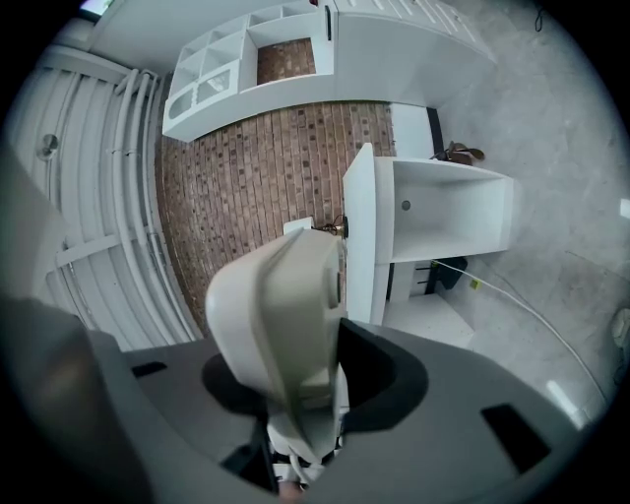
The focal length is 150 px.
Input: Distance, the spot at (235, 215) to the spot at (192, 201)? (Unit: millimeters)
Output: approx. 472 millimetres
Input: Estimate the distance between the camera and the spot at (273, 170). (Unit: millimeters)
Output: approx. 913 millimetres
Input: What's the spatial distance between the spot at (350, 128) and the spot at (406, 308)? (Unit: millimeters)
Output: approx. 1232 millimetres
